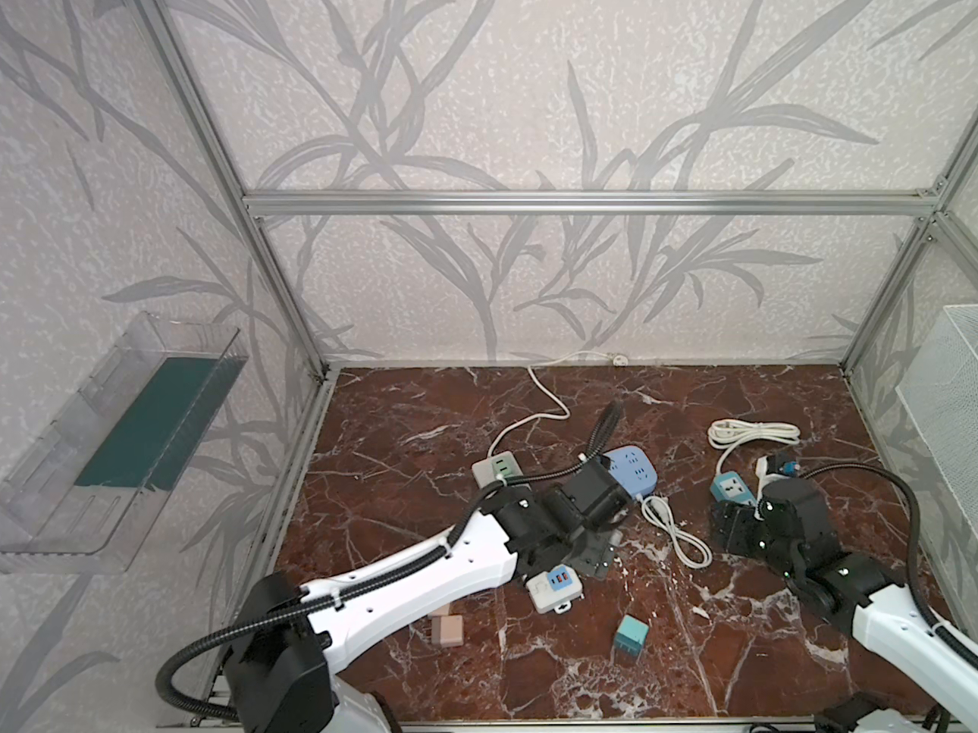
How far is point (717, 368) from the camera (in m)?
1.25
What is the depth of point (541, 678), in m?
0.83
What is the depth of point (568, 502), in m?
0.60
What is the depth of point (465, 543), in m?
0.51
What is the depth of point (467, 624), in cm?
88.3
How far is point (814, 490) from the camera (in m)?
0.63
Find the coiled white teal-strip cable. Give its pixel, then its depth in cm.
(725, 433), 109.9 cm
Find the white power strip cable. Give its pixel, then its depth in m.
(538, 418), 1.150 m
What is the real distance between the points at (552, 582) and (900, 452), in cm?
76.5
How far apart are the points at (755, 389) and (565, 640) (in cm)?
67.5
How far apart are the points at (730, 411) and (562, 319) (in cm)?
40.7
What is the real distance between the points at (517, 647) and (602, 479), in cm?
40.8
